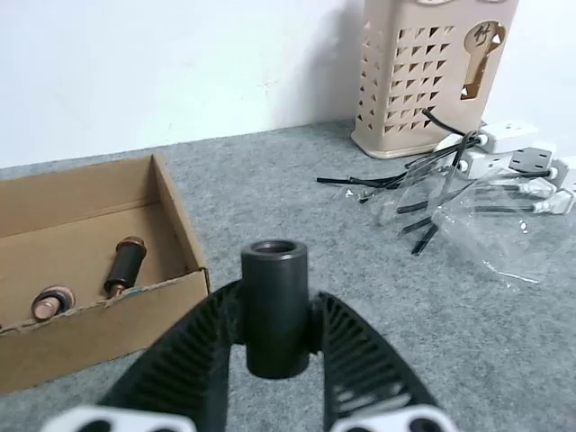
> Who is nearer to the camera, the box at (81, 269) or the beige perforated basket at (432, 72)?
the box
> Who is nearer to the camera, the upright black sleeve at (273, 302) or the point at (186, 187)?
the upright black sleeve at (273, 302)
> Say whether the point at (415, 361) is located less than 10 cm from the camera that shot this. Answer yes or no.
no
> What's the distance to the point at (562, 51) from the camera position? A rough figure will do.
61 cm
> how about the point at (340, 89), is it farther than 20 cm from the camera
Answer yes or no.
yes
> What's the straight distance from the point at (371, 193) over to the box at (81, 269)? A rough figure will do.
27 cm
